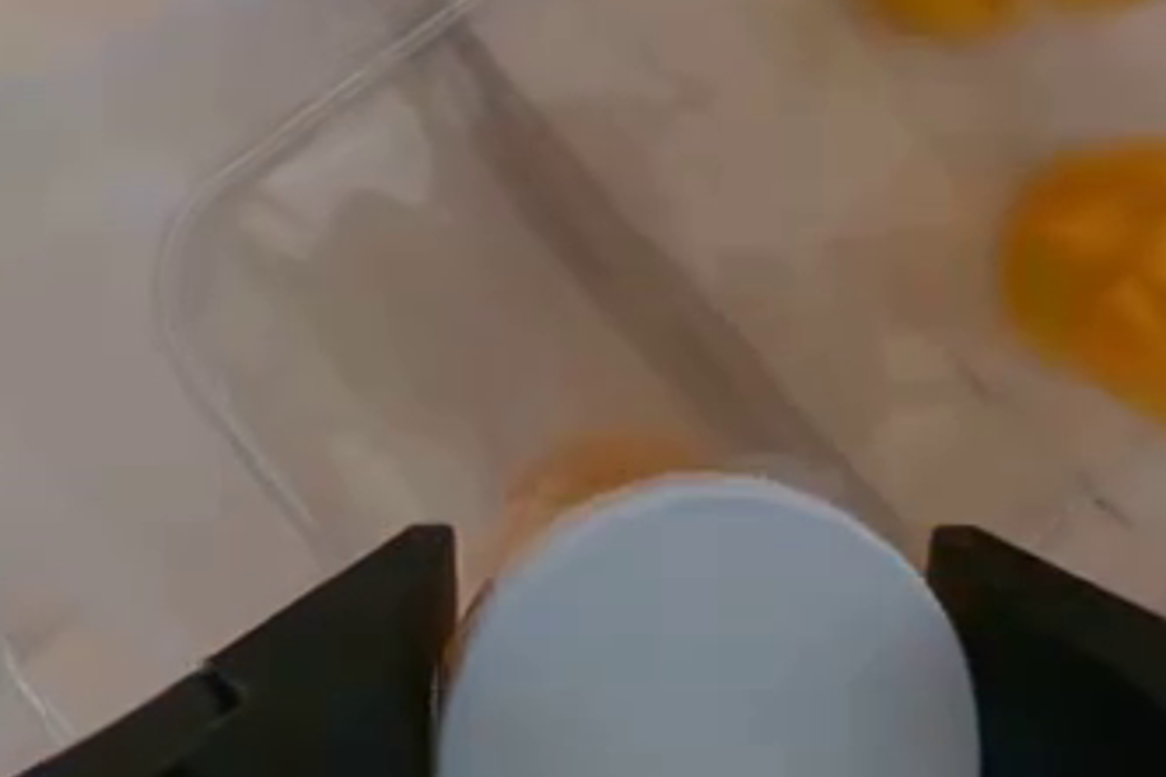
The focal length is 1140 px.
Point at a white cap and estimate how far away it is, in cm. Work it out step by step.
Position in the image: (712, 764)
Edge pixels: (442, 736), (975, 736)
Span in the image = 975 - 442 = 533 px
Physical span ≈ 4.1 cm
Distance = focal length · physical span / span in the image = 1140 · 4.1 / 533 = 8.8 cm
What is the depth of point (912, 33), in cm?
16.7
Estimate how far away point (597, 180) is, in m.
0.170
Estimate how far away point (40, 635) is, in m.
0.178
